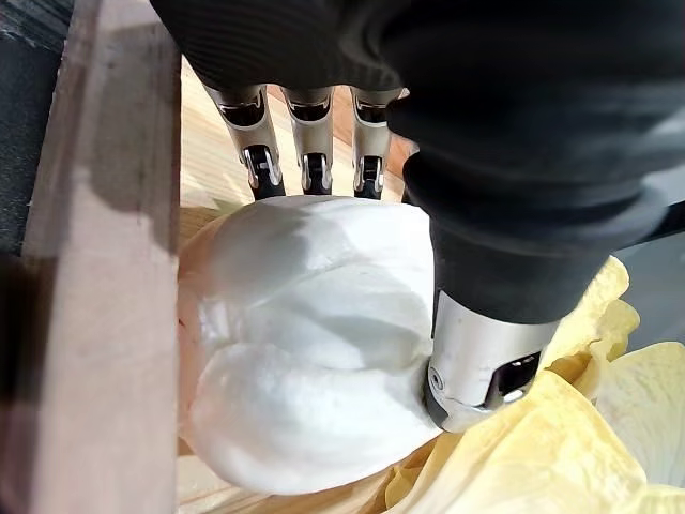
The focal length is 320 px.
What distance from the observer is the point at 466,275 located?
0.066 meters

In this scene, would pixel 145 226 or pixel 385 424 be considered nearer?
pixel 145 226

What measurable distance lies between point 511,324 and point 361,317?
0.158 ft

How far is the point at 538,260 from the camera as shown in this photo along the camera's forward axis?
5.8cm

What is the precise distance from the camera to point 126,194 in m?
0.066

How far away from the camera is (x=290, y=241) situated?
0.108 metres

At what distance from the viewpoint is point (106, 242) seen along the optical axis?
61mm

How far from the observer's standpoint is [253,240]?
0.108 metres

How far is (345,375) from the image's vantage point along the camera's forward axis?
99 mm

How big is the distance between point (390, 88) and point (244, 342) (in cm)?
8.6

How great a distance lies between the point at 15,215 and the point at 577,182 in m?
0.103

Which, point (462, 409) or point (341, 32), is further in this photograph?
point (462, 409)

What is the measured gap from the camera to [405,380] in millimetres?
104

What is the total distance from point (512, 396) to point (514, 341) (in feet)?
0.074

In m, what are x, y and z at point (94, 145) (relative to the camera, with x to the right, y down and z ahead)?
(-0.051, -0.024, 0.064)

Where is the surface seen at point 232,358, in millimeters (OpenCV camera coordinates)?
(-35, 27, 96)

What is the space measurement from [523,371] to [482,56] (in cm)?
6.9

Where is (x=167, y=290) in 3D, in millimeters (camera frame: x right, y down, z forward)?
(-37, 5, 66)

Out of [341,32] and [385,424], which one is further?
[385,424]

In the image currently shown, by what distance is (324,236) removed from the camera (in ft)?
0.366

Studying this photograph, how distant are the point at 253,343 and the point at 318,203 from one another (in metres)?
0.054
